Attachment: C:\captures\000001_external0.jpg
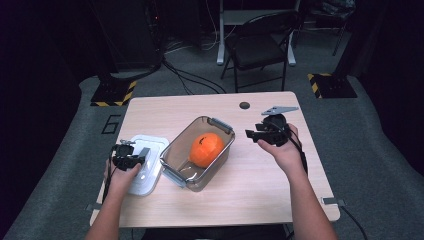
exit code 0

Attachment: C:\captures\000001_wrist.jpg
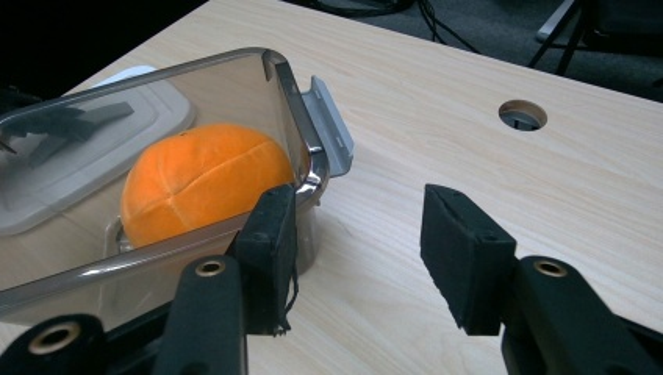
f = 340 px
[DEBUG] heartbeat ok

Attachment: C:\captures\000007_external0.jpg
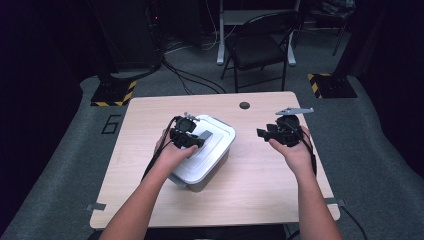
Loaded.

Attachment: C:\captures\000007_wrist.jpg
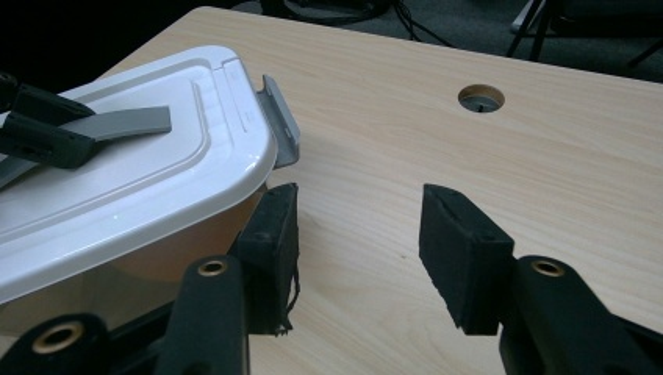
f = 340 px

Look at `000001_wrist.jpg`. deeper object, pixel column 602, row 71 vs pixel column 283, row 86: pixel column 602, row 71
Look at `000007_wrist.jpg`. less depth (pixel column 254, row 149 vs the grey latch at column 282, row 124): pixel column 254, row 149
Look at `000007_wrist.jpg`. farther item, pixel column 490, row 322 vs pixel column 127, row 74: pixel column 127, row 74
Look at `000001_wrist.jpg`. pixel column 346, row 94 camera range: 41.8 cm
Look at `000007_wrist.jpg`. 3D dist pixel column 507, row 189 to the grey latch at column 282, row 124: 21.4 cm
